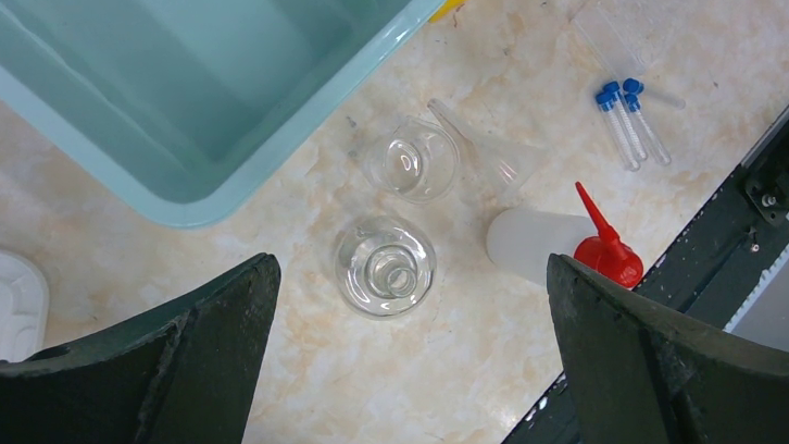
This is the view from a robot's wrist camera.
Using the test tube at column 603, row 99 as the anchor, say whether the teal bin at column 177, row 53 is right or left of it in the image.
1) right
2) left
Answer: 2
Advancing 0.3 metres: do the gripper fingertips pass the teal bin at column 177, row 53?
1) Yes
2) No
Answer: 1
